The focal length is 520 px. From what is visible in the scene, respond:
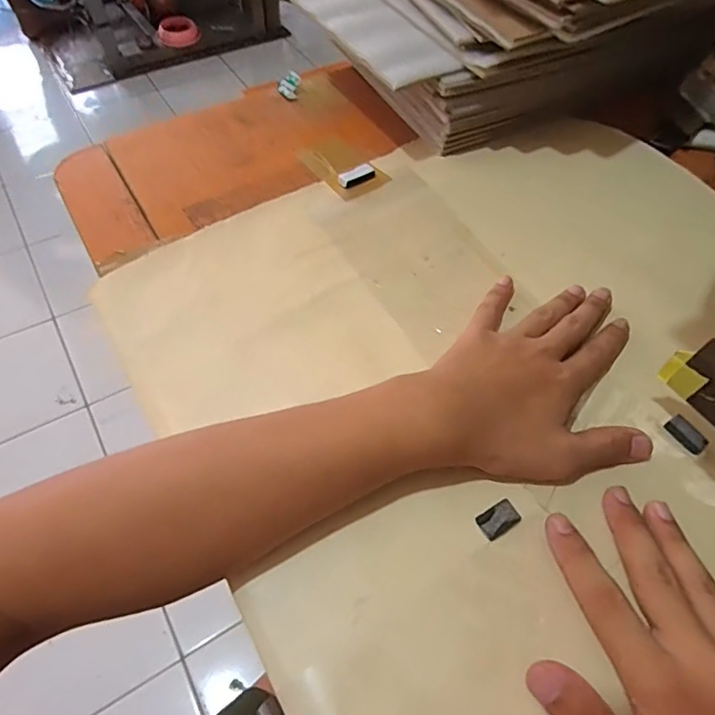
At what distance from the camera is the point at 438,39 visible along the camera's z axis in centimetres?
43.6

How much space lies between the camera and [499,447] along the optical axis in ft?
0.912

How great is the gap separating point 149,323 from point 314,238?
0.456ft

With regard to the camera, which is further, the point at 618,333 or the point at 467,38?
the point at 467,38

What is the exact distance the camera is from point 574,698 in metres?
0.228

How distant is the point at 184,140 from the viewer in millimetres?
483

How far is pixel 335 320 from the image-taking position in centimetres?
36.0

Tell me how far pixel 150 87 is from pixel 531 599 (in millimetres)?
2736

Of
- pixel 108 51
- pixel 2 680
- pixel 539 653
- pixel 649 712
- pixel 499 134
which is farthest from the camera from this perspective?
pixel 108 51

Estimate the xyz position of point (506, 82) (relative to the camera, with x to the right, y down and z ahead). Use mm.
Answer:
(124, -228, 430)

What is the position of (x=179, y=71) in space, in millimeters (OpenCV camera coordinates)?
(-841, -1347, 2450)

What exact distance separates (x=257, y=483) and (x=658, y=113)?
51.3 cm

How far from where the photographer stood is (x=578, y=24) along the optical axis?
0.365m

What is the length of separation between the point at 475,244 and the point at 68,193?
34.4 cm

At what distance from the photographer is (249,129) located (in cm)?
49.5

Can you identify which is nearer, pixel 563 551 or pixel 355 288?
pixel 563 551

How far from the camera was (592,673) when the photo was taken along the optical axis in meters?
0.239

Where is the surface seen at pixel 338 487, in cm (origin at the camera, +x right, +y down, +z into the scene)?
(-0.9, 6.4, 25.7)

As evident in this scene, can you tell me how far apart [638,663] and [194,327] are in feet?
1.017

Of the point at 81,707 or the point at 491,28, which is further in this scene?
the point at 81,707

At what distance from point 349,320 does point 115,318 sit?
0.166 meters

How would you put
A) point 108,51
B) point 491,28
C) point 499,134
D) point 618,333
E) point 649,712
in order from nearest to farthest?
point 649,712 < point 618,333 < point 491,28 < point 499,134 < point 108,51

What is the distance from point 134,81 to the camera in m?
2.357
